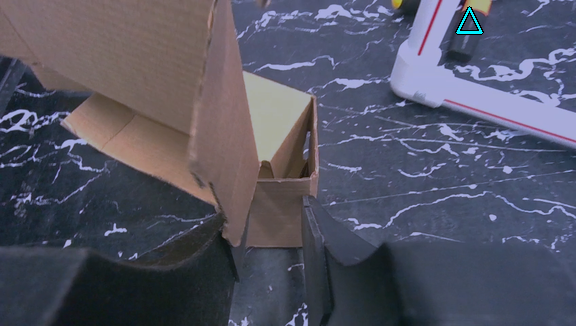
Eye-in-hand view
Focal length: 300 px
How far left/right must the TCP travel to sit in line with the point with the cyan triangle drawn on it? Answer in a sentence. With respect to the gripper tips, the lateral displacement of the point with the cyan triangle drawn on it is 0.209 metres right.
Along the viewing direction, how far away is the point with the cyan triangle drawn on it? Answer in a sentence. As far as I can tell, the point with the cyan triangle drawn on it is 0.320 metres from the camera.
